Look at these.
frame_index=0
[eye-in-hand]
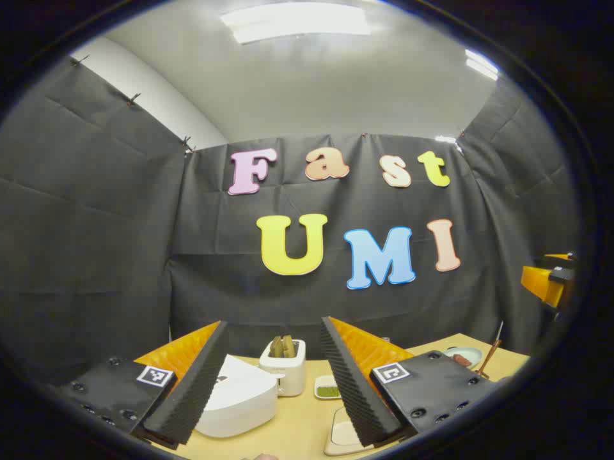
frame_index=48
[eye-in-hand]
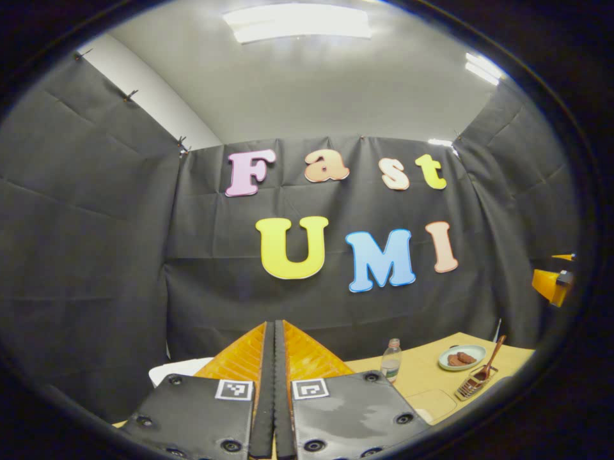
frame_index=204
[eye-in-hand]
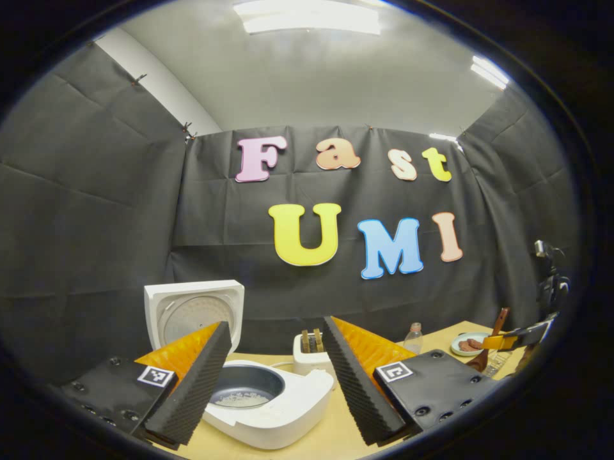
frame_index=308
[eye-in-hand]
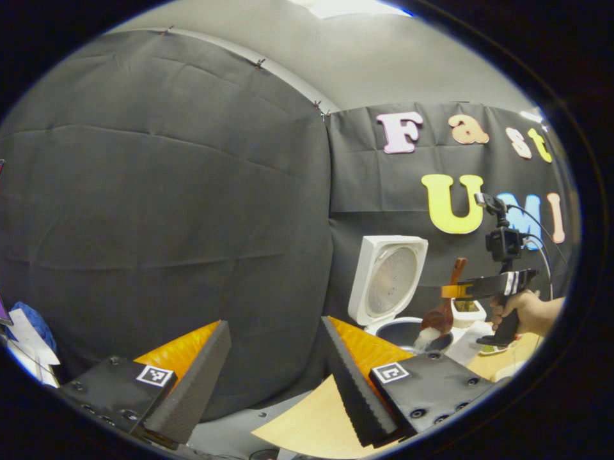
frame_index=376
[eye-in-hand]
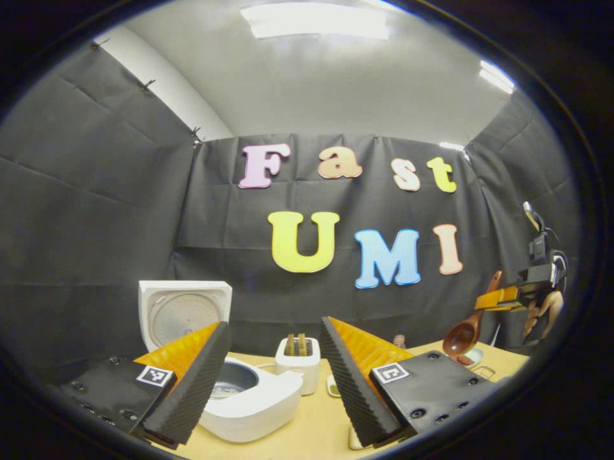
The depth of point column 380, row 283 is 920 millimeters.
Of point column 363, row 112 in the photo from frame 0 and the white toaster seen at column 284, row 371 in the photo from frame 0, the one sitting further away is point column 363, row 112 in the photo from frame 0.
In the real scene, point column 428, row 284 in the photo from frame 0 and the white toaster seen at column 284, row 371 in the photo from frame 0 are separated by 787 millimeters, point to point.
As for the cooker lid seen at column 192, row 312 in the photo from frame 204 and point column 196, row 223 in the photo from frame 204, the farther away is point column 196, row 223 in the photo from frame 204.
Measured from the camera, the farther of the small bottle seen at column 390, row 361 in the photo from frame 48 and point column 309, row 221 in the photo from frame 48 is point column 309, row 221 in the photo from frame 48.
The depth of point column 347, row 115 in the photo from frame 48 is 2204 millimeters.
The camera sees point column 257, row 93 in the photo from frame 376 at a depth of 1945 millimeters.
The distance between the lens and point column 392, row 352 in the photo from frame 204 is 89 millimeters.
